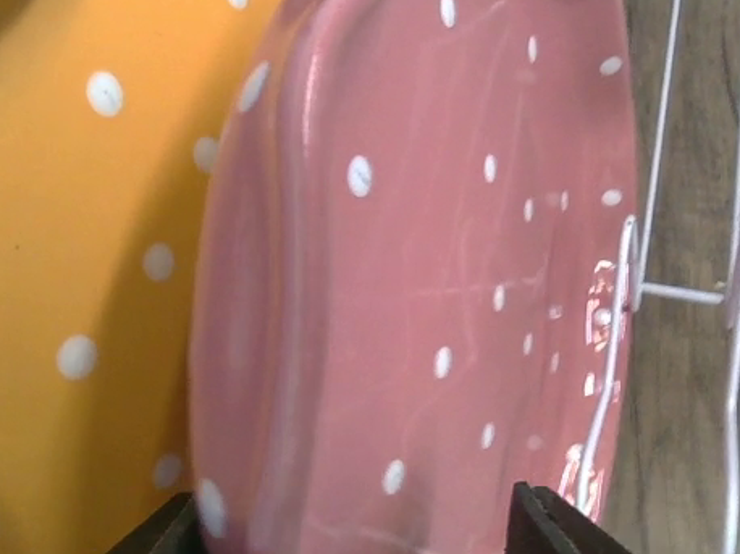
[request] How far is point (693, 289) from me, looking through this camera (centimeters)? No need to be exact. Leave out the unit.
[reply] 25
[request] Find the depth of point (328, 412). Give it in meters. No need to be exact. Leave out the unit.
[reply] 0.08
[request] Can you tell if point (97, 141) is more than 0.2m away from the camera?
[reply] No
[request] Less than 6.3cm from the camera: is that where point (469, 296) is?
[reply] No
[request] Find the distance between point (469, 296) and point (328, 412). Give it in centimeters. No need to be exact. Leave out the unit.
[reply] 5
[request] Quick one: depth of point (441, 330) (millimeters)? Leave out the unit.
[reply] 117
